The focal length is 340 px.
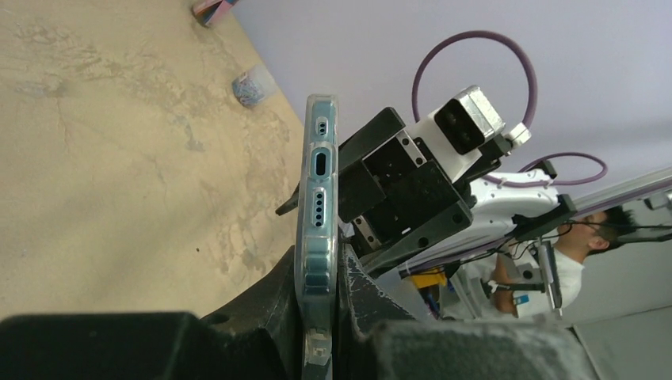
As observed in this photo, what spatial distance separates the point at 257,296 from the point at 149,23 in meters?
0.530

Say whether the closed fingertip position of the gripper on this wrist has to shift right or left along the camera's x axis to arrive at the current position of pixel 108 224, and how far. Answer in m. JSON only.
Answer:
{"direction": "left", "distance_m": 0.209}

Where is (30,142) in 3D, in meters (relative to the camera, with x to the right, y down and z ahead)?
(-0.263, -0.043, 0.286)

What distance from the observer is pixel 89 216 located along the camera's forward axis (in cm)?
30.2

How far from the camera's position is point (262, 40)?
74.8 cm

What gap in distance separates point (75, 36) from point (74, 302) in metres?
0.284

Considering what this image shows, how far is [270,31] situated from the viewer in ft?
2.416

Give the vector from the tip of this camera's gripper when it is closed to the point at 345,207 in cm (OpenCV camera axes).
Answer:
(1.1, -1.3, 16.2)

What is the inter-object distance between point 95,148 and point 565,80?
782mm

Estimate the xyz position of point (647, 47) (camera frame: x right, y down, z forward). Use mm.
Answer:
(558, -266, 614)

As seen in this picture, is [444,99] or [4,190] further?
[444,99]

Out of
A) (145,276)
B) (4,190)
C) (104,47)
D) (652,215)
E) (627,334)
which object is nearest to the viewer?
(4,190)

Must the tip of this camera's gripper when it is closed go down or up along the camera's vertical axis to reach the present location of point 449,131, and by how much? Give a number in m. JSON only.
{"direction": "up", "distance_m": 0.075}

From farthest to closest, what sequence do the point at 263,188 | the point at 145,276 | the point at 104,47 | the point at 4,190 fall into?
the point at 263,188, the point at 104,47, the point at 145,276, the point at 4,190

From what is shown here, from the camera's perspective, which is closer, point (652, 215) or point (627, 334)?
point (652, 215)

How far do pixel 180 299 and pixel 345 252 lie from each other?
0.290 metres

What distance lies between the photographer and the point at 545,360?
3.1 centimetres

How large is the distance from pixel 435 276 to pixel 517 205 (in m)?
0.521

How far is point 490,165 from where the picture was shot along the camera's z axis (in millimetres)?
328

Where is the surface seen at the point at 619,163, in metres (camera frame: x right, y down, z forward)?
(0.592, -0.063, 0.716)

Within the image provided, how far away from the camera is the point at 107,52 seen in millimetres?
390

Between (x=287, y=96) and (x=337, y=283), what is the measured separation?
0.750 metres

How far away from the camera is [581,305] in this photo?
2707 mm

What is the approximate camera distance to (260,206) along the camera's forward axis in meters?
0.528

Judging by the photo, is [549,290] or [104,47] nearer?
[104,47]

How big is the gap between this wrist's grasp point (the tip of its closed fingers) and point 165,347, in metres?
0.118

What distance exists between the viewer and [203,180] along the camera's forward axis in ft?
1.454
